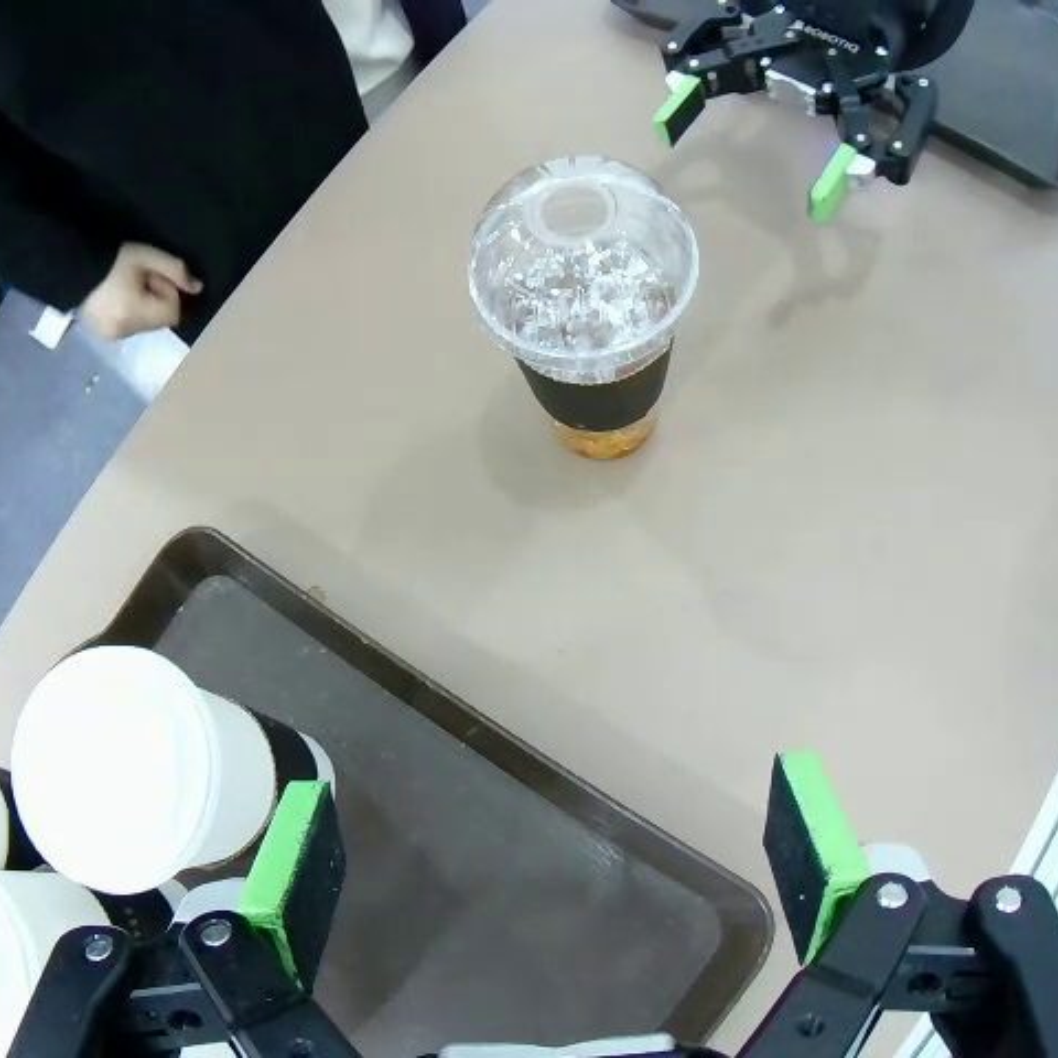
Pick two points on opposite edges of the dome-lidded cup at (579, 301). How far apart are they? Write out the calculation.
Physical size ≈ 8.2 cm
Edge pixels: (468, 267), (674, 331)
Apparent size = √((674 − 468)² + (331 − 267)²) = 216 px
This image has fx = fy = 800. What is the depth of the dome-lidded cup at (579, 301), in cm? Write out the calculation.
Distance = focal length × physical size ÷ apparent size = 800 × 8.2 ÷ 216 = 30.4 cm
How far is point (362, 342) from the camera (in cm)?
48.6
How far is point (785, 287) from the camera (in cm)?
42.9
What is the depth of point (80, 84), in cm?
42.1
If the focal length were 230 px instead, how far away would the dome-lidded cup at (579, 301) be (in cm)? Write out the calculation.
Distance = focal length × physical size ÷ apparent size = 230 × 8.2 ÷ 216 = 8.7 cm
